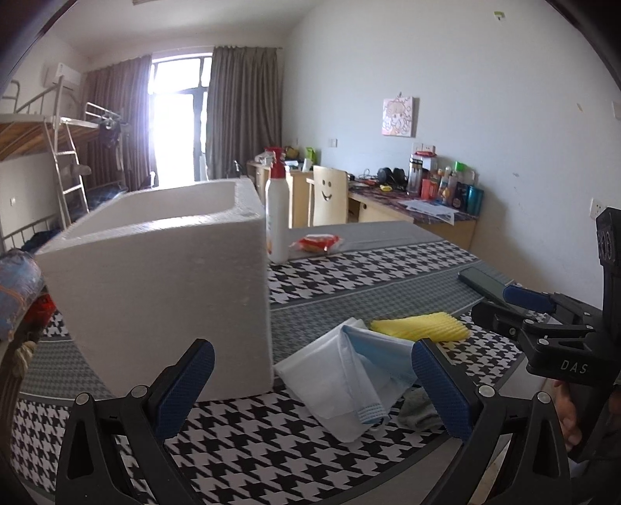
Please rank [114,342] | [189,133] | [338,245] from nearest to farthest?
[114,342] < [338,245] < [189,133]

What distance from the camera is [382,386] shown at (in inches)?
7.66

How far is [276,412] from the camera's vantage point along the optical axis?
18.1cm

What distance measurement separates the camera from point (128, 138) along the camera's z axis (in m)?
2.273

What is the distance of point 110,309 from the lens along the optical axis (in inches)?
4.39

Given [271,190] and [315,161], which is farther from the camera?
[315,161]

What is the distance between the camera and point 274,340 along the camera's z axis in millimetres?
261

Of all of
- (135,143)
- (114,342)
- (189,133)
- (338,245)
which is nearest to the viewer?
(114,342)

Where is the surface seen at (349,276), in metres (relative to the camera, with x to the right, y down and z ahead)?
(0.062, 0.010, 0.399)

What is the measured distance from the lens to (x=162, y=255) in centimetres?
11.0

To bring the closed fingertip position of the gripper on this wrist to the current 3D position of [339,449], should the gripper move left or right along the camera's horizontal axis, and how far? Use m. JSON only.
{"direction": "right", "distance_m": 0.022}

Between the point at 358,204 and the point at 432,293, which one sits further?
the point at 358,204

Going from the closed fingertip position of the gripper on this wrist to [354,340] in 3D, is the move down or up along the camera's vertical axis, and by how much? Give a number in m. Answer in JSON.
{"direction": "down", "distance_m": 0.027}

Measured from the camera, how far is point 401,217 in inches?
33.30

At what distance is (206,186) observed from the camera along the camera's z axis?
0.791 ft

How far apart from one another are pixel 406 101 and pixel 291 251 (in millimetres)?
1512

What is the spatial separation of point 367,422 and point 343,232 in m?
0.487

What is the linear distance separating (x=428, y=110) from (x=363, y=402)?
161.7 centimetres

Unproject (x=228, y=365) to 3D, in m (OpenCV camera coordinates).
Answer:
(-0.063, 0.072, 0.164)

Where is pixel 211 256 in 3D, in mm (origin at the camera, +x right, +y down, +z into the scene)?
(-54, -7, 121)

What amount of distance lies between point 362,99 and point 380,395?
7.048ft

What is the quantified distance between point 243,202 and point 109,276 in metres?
0.101

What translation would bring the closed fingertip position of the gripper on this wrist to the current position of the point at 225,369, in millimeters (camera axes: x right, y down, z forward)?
(-67, 41, 34)

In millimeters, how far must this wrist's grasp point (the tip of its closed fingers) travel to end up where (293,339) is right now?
143

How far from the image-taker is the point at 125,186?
2519 mm

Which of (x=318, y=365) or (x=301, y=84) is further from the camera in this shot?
(x=301, y=84)

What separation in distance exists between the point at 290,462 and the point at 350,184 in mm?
1301
